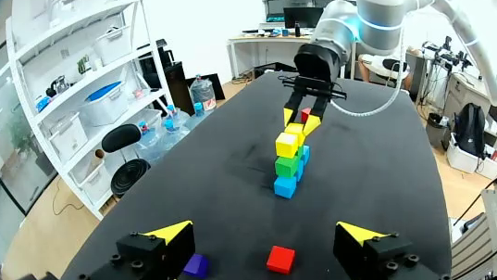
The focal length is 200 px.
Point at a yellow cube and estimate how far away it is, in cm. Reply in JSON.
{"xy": [286, 144], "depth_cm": 32.0}
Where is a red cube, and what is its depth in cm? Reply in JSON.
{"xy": [279, 260], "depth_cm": 22.8}
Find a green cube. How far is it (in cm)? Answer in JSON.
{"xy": [286, 167], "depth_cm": 32.4}
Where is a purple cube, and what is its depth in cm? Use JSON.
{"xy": [195, 267], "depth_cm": 22.5}
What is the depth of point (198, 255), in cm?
23.9
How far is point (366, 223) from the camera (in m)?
0.28
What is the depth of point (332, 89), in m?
0.35
